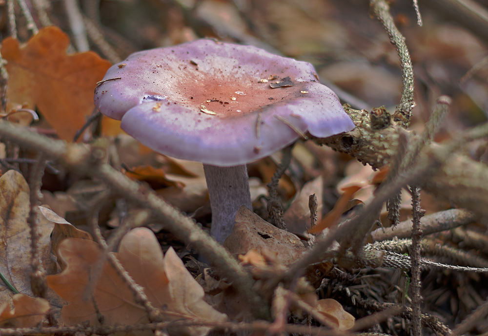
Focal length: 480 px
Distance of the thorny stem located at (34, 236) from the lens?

Roughly 140 mm

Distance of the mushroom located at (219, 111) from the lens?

Roughly 174 mm

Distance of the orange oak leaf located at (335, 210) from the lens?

Roughly 156 mm

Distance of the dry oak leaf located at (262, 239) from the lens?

Roughly 176 mm

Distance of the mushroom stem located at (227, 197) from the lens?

Roughly 205 mm

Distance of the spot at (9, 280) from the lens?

Roughly 173 mm

